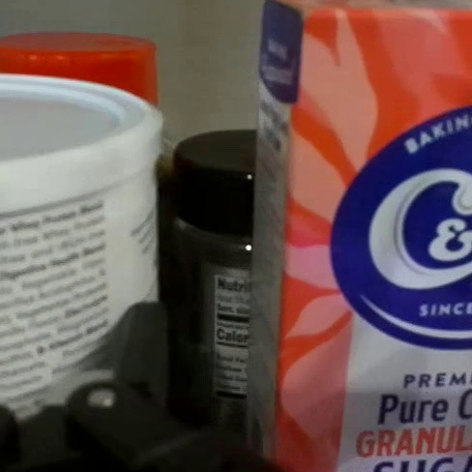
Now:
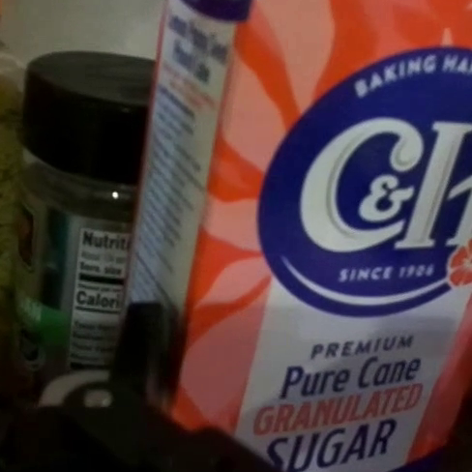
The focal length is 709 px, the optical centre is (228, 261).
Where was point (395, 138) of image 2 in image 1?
[454, 186]
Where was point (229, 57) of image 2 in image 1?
[289, 131]
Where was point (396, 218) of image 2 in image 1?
[469, 257]
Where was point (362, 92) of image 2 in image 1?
[413, 149]
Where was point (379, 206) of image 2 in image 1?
[449, 247]
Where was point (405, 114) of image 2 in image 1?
[461, 164]
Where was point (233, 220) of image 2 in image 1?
[309, 263]
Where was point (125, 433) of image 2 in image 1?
on the gripper
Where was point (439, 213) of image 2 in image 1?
out of view
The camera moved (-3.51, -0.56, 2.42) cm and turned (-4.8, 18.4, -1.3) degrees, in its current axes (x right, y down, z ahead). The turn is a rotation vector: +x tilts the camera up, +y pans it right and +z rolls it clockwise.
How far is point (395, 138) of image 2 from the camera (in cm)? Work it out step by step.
Match in image 1: (454, 186)
Lens distortion: small
With the camera's turn undone = (454, 186) rotated by (4.8, -18.4, 1.3) degrees = (222, 132)
Shift in x = 222 − 395 = -173 px
Pixels from centre = 222 − 228 = -6 px
Depth = (focal length × move right − pixels from centre × move ahead) ÷ shift = (709 × (-3.51) − (-6) × 2.42) ÷ (-173) = (-2488.59 − (-14.52)) ÷ (-173) = -2474.07 ÷ (-173) = 14.3 cm
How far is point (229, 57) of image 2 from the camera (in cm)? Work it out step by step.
Match in image 1: (289, 131)
Lens distortion: small
With the camera's turn undone = (289, 131) rotated by (4.8, -18.4, 1.3) degrees = (61, 63)
Shift in x = 61 − 229 = -168 px
Pixels from centre = 61 − 228 = -167 px
Depth = (focal length × move right − pixels from centre × move ahead) ÷ shift = (709 × (-3.51) − (-167) × 2.42) ÷ (-168) = (-2488.59 − (-404.14)) ÷ (-168) = -2084.45 ÷ (-168) = 12.4 cm
